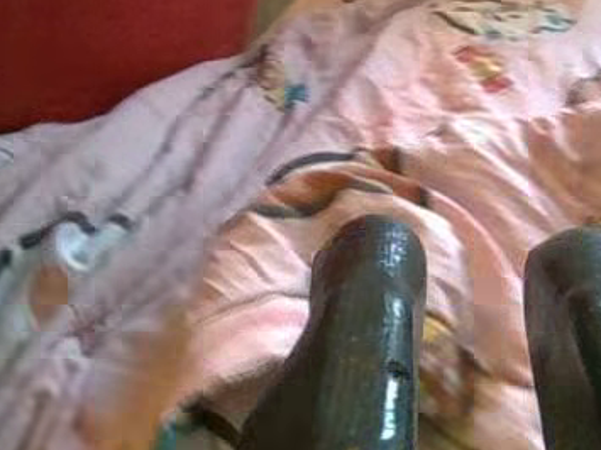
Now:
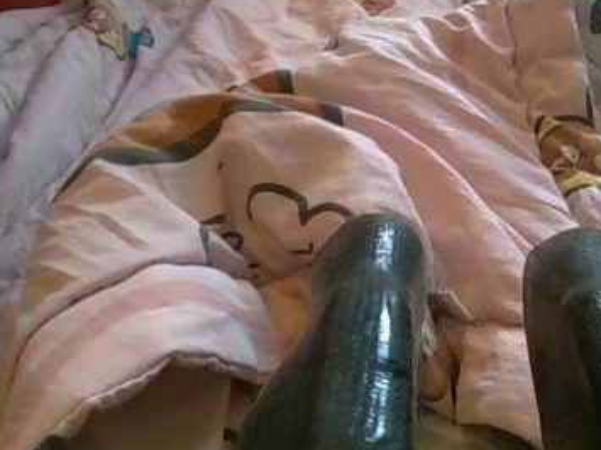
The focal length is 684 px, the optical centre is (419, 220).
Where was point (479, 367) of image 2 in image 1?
[488, 411]
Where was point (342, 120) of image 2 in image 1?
[428, 204]
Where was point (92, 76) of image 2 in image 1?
[255, 125]
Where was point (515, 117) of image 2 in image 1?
[573, 214]
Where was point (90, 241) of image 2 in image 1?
[236, 270]
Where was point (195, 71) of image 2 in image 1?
[333, 131]
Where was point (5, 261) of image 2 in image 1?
[178, 264]
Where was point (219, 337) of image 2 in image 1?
hidden
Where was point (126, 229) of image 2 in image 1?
[260, 266]
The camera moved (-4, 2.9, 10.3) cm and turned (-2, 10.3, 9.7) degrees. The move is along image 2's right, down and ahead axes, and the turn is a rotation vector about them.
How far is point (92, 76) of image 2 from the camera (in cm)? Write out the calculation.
Same point in image 1: (255, 125)
Lens distortion: small
Corrected for the turn = (255, 125) rotated by (2, -10.3, -9.7) degrees = (100, 136)
Parallax in y = 136 - 76 = 60 px
Pixels from centre = 136 - 220 = -84 px
Depth = (focal length · move down - pixels from centre · move ahead) / parallax = (684 · 2.9 - (-84) · 10.3) / 60 = (1983.6 - (-865.2)) / 60 = 2848.8 / 60 = 47.5 cm
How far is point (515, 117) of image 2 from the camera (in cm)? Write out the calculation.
Same point in image 1: (573, 214)
Lens distortion: small
Corrected for the turn = (573, 214) rotated by (2, -10.3, -9.7) degrees = (443, 176)
Parallax in x = 443 - 515 = -72 px
Pixels from centre = 443 - 419 = 24 px
Depth = (focal length · move right - pixels from centre · move ahead) / parallax = (684 · (-4) - 24 · 10.3) / (-72) = (-2736 - 247.2) / (-72) = -2983.2 / (-72) = 41.4 cm
